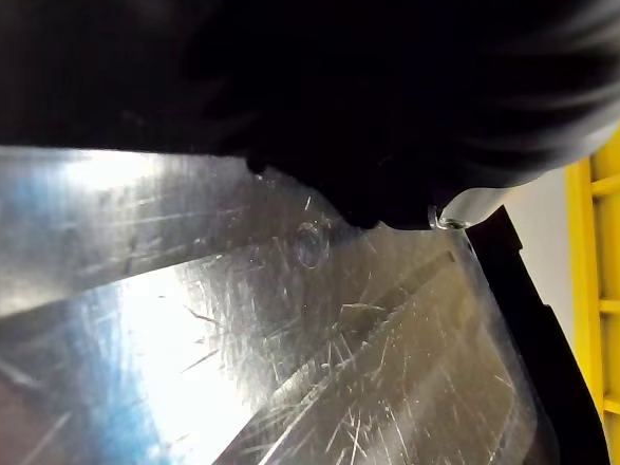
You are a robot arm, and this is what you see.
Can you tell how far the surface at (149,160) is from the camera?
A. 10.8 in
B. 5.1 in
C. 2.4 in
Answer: C.
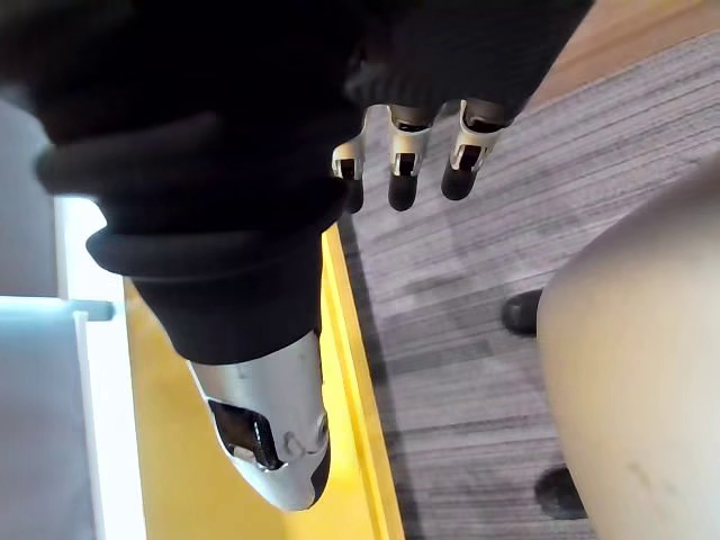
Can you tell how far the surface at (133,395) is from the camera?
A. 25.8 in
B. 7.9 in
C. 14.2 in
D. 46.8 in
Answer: A.
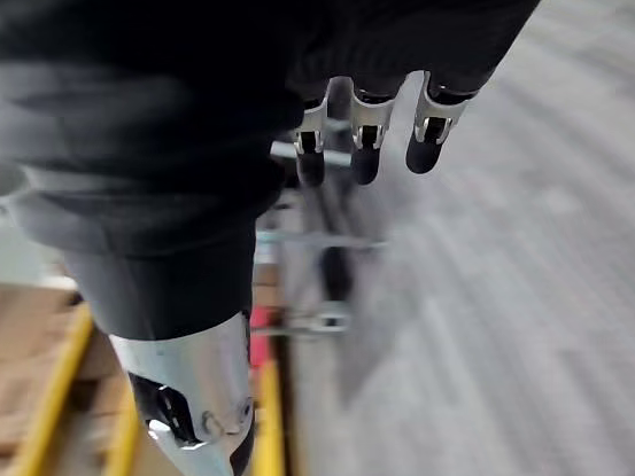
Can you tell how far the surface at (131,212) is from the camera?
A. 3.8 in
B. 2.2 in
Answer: B.
